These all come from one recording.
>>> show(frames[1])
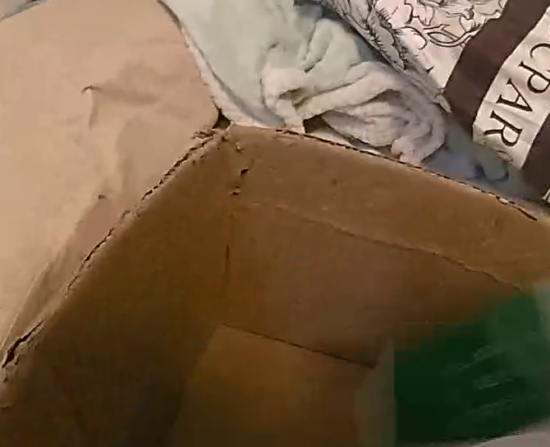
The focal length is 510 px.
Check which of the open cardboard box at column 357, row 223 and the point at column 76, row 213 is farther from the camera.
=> The point at column 76, row 213
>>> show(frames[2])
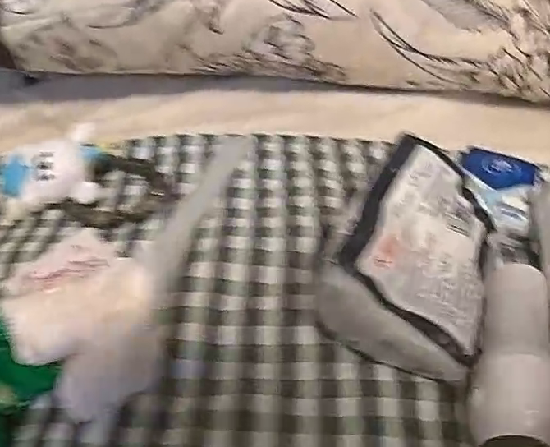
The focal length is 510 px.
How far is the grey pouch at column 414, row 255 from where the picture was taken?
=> About 9.0 in
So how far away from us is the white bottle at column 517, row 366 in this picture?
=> About 7.5 in
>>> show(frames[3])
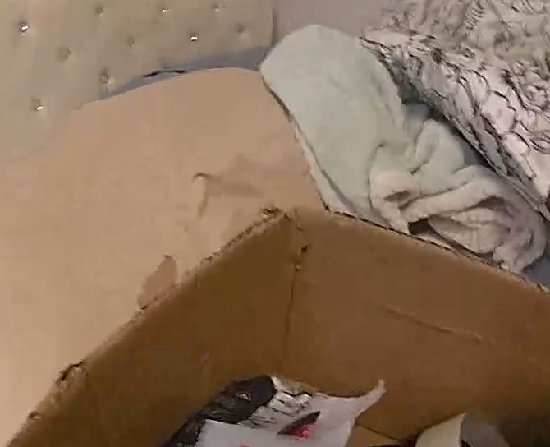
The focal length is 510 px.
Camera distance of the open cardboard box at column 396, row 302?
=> About 10.6 in
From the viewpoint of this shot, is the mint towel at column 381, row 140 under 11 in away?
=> No
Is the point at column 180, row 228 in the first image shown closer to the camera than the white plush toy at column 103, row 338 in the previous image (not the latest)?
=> No
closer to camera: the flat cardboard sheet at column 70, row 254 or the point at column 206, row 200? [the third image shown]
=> The flat cardboard sheet at column 70, row 254
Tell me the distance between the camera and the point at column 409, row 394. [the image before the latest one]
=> About 8.6 in
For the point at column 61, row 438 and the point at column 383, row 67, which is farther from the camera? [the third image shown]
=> The point at column 383, row 67
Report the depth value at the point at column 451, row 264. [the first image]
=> About 10.2 in
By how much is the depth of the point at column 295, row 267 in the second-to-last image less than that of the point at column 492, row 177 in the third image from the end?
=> 12.2 in
